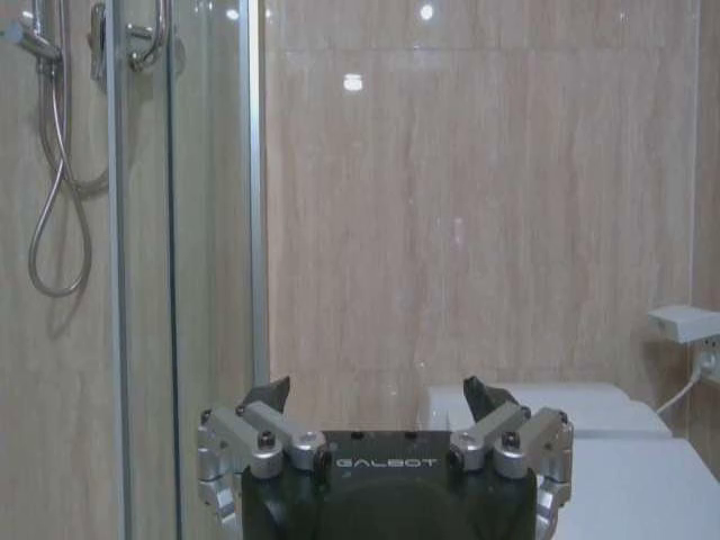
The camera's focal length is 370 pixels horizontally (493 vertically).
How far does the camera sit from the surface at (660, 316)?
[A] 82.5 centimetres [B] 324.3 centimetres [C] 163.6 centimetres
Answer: [A] 82.5 centimetres
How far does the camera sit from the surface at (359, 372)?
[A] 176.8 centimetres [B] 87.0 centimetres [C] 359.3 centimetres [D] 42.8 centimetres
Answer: [B] 87.0 centimetres
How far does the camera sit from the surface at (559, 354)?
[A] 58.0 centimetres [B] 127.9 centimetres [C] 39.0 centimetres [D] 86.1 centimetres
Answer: [D] 86.1 centimetres
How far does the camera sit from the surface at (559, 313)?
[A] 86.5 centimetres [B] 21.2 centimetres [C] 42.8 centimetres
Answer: [A] 86.5 centimetres
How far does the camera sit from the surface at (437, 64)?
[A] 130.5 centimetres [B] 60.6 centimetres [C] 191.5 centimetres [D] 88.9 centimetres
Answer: [D] 88.9 centimetres
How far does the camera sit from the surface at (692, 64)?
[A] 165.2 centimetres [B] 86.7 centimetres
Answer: [B] 86.7 centimetres
